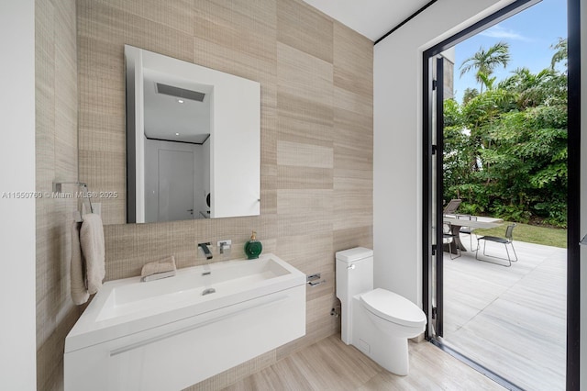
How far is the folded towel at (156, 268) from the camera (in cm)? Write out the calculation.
Endpoints: (141, 270), (175, 262)
Physical span: about 19.2 cm
Span in the image = sqrt((175 - 141)^2 + (270 - 262)^2) = 35 px
Focal length: about 220 px
Distance = focal length * physical span / span in the image = 220 * 19.2 / 35 = 120.7 cm
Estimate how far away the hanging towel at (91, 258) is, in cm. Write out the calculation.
Endpoints: (89, 213), (96, 292)
Physical span: about 31.7 cm
Span in the image = sqrt((96 - 89)^2 + (292 - 213)^2) = 79 px
Distance = focal length * physical span / span in the image = 220 * 31.7 / 79 = 88.3 cm
